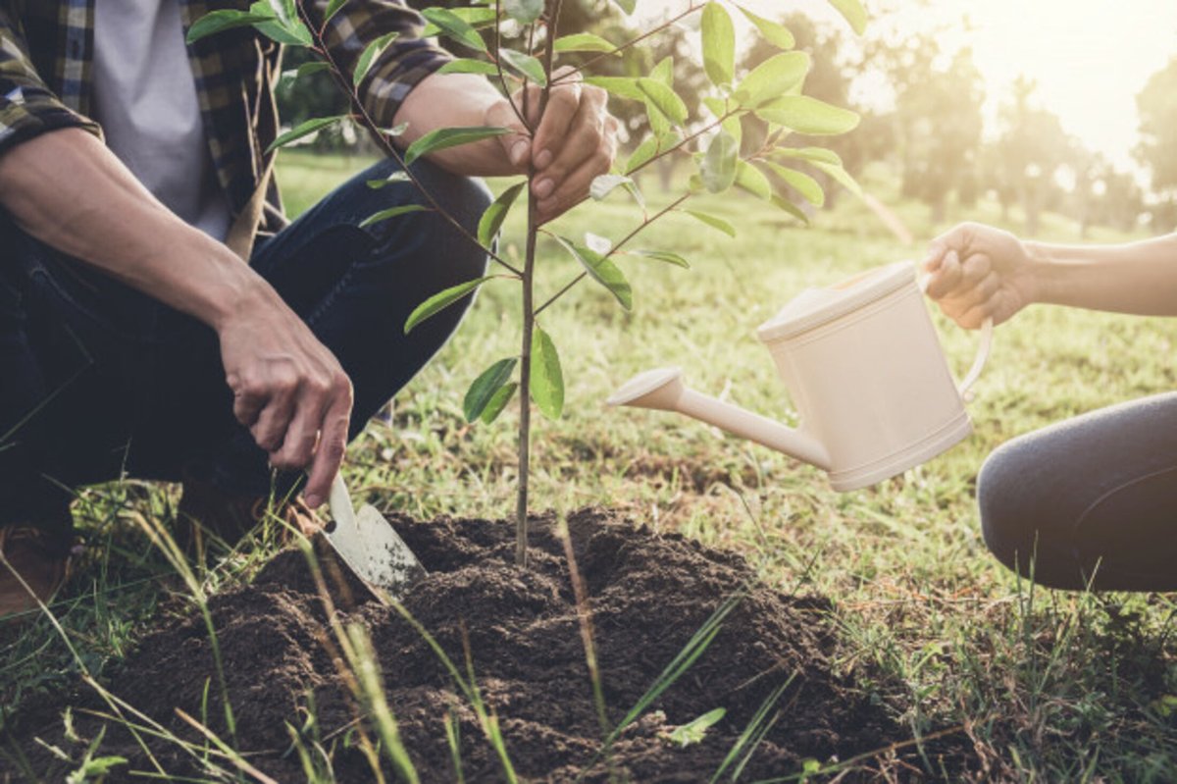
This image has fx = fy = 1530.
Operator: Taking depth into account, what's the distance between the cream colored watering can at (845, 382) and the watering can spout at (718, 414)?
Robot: 0.12 m
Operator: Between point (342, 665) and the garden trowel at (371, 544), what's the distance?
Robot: 0.16 m
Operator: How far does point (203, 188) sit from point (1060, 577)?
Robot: 0.96 m
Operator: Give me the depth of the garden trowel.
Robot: 1.36 m
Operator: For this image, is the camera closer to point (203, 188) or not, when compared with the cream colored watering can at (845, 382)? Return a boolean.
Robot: false
